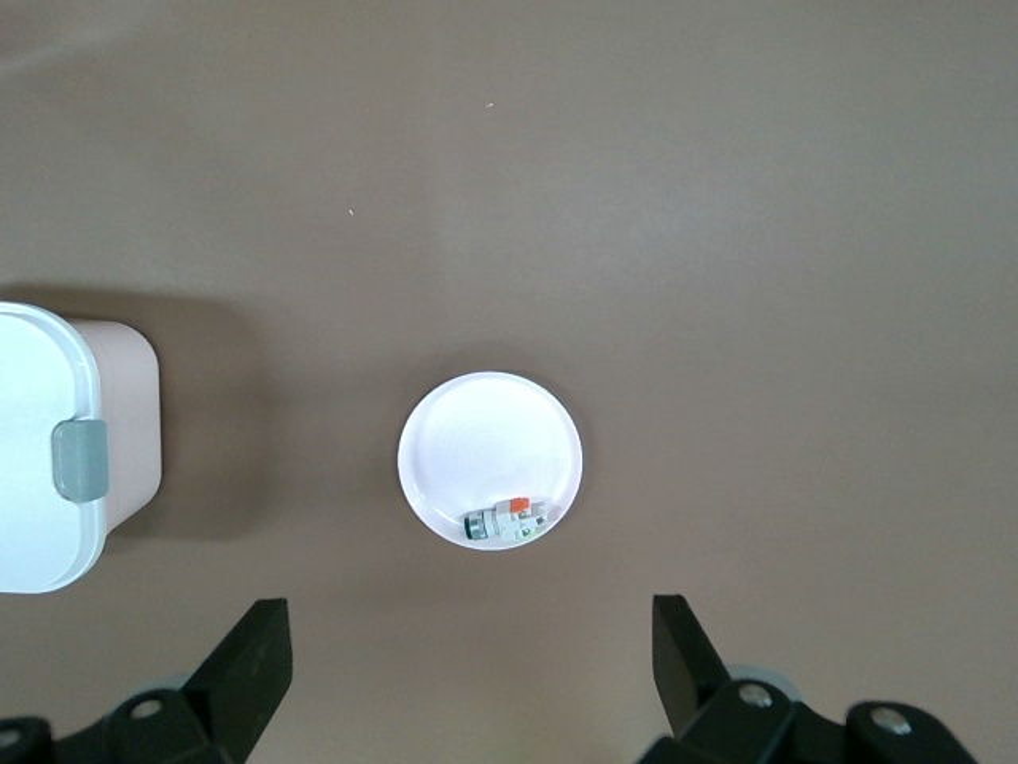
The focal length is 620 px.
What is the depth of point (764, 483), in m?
0.628
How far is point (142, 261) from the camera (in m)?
0.607
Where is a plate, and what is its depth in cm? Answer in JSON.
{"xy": [489, 438], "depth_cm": 62.1}
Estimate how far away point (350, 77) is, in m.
0.576
